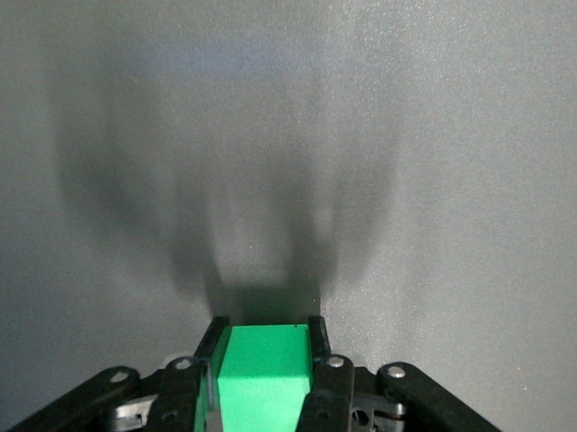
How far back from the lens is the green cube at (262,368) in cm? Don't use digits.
Thirteen centimetres.
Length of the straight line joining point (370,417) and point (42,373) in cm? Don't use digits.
Seventeen centimetres.
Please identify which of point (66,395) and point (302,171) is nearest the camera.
Point (66,395).
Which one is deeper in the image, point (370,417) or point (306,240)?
Point (306,240).
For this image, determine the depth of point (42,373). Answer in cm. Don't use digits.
Eighteen centimetres.
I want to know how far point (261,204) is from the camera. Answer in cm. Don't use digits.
Fifteen centimetres.
